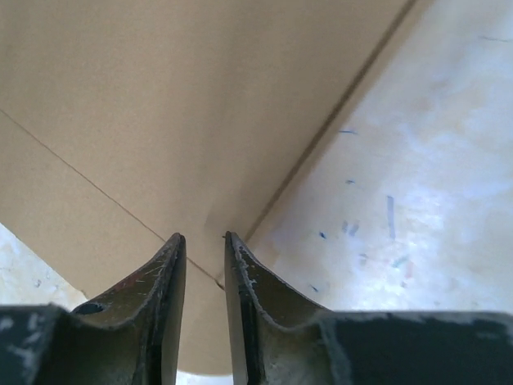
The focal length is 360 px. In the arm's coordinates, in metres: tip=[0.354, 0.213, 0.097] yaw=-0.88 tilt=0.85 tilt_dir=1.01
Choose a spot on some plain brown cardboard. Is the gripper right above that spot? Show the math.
Plain brown cardboard: at (174, 88)
Spot straight below the gripper: (218, 232)
Error right in the picture ≈ -0.020 m
Error up in the picture ≈ 0.066 m
Picture right, in the arm's axes = (cos(yaw), sin(yaw)) = (cos(-0.88), sin(-0.88)) = (0.637, -0.771)
Picture up, in the arm's axes = (-sin(yaw), cos(yaw)) = (0.771, 0.637)
Move = error right × picture right + error up × picture up = -0.020 × (0.637, -0.771) + 0.066 × (0.771, 0.637) = (0.038, 0.057) m
Goal = tip + move = (0.354, 0.213) + (0.038, 0.057) = (0.392, 0.270) m
Length of the move = √(0.038² + 0.057²) = 0.069 m
Lined up (within 0.02 m)? 0.069 ≥ 0.02, so no
